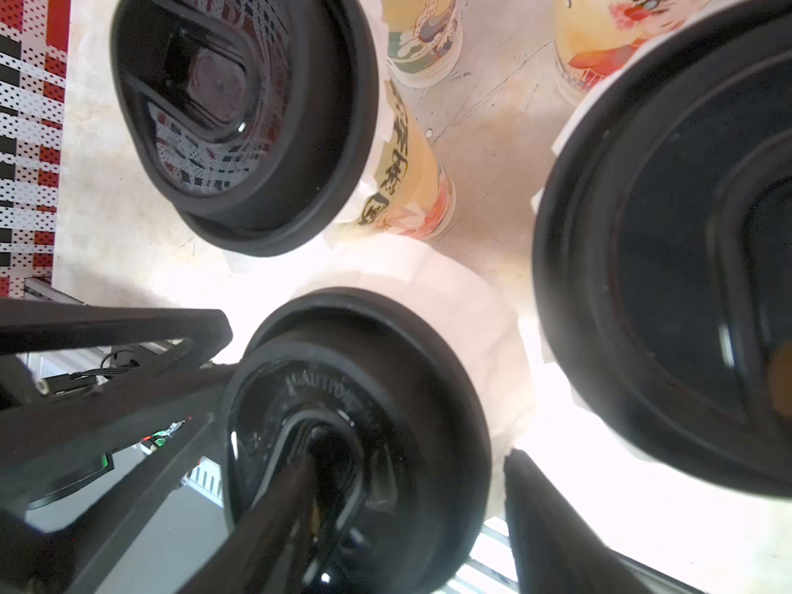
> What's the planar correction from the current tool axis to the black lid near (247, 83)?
Left by 44 mm; up by 95 mm.
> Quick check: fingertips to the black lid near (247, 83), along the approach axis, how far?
Approx. 39 mm.
